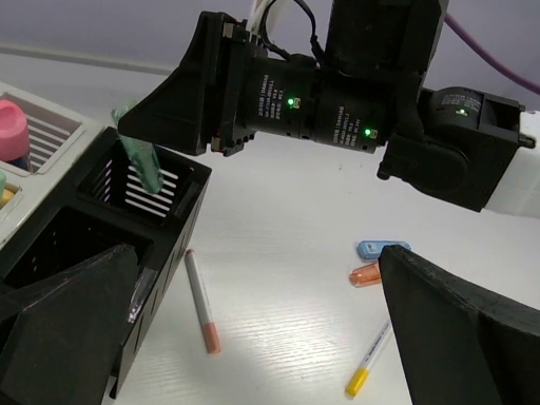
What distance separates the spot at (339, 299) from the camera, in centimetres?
approximately 50.8 centimetres
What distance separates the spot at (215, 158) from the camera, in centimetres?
approximately 59.5 centimetres
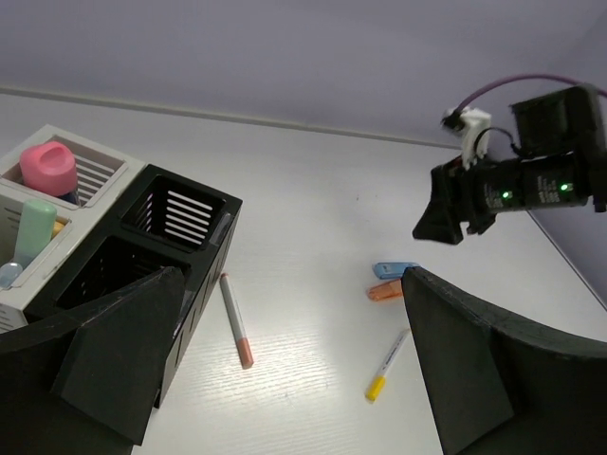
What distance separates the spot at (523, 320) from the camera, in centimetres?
approximately 8.9 centimetres
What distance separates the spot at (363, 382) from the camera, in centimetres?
approximately 45.3 centimetres
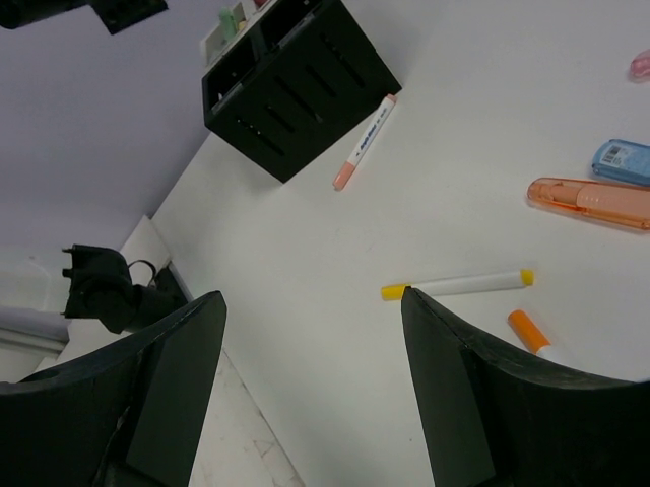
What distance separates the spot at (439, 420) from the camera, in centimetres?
approximately 10.3 centimetres
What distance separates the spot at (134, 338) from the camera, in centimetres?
approximately 9.9 centimetres
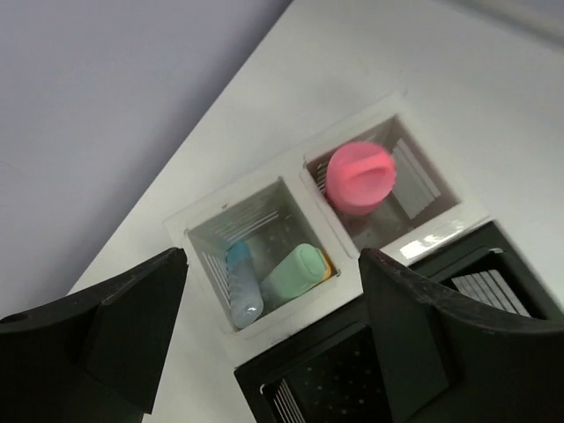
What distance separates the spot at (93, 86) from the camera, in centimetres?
approximately 28.7 centimetres
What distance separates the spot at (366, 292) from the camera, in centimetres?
approximately 14.2 centimetres
